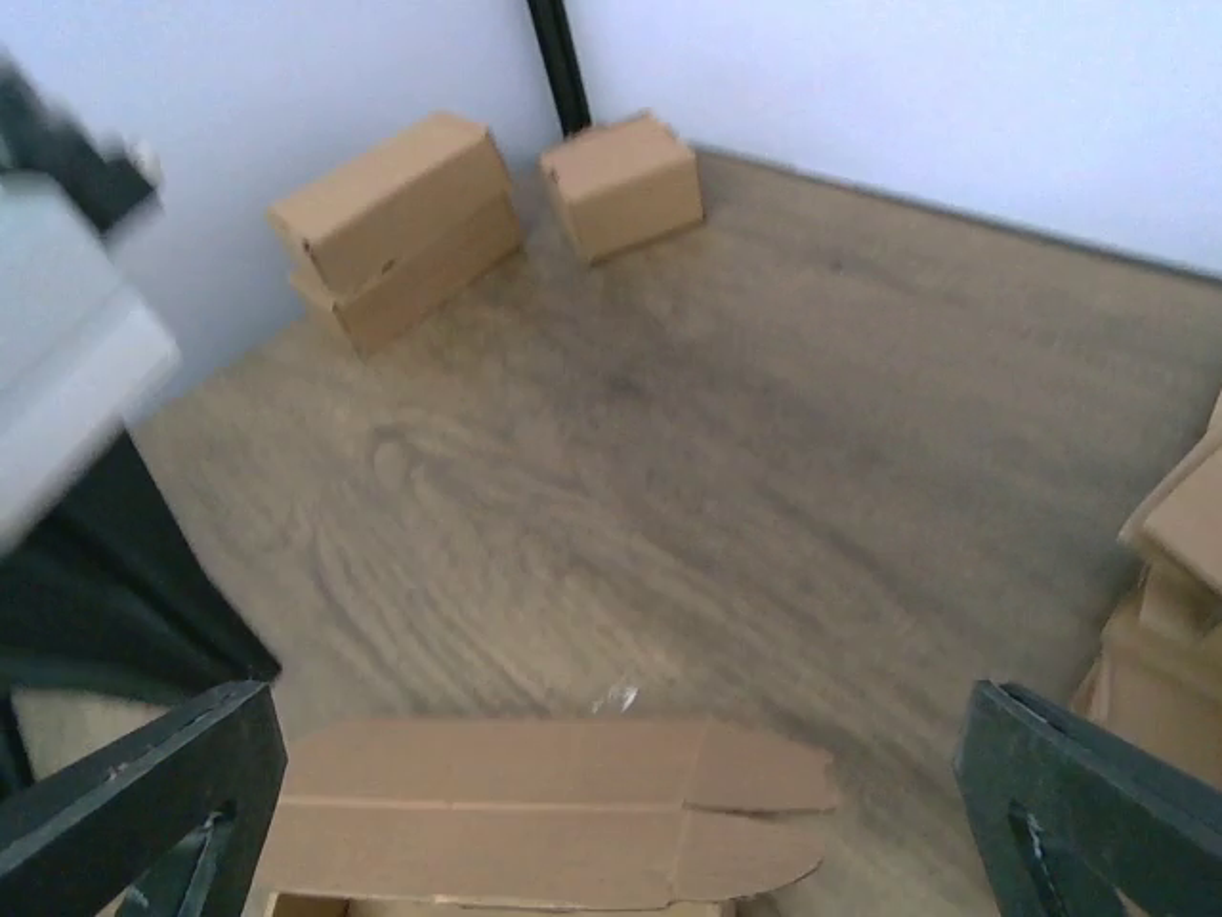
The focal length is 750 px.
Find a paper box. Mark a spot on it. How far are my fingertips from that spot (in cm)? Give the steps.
Where the fingertips would meet: at (619, 727), depth: about 9.5 cm
Paper box: at (371, 214), depth: about 57.8 cm
Ahead = object depth - fingertip depth = 57.8 - 9.5 = 48.3 cm
Right of the fingertips: about -18.5 cm
Down from the fingertips: about -22.4 cm
Distance = sqrt(ahead^2 + right^2 + down^2) = sqrt(48.3^2 + (-18.5)^2 + (-22.4)^2) = 56.4 cm
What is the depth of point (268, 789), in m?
0.097
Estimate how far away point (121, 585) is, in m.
0.141
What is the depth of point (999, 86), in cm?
52.2
